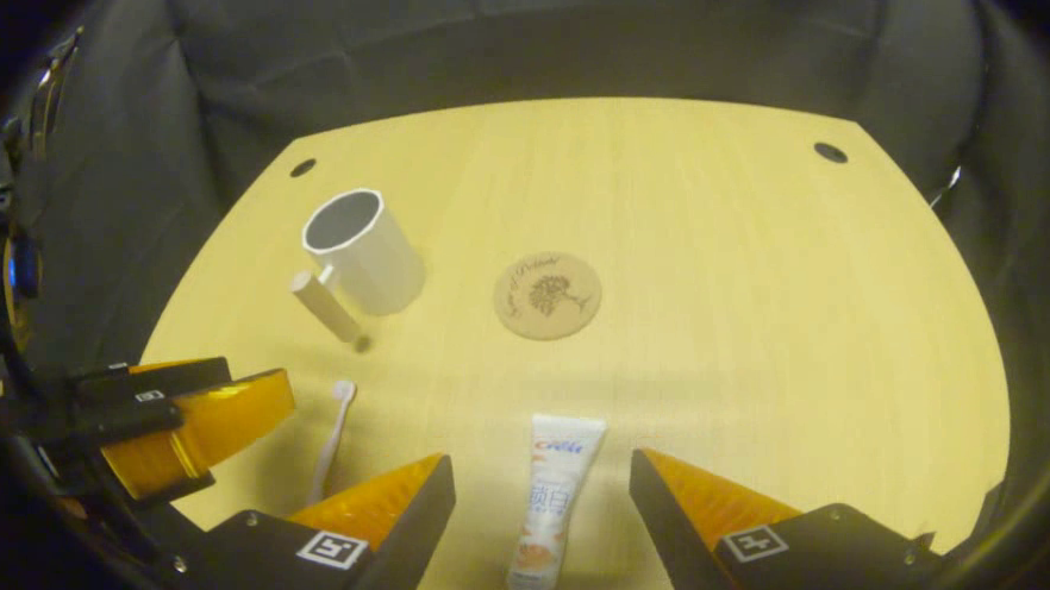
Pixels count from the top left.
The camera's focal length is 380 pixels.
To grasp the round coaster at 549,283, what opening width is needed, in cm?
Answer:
9.2 cm, roughly.
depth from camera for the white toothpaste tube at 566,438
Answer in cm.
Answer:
That's 21.8 cm.
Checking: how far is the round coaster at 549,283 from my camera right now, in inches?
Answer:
It's roughly 13.2 in from the lens.
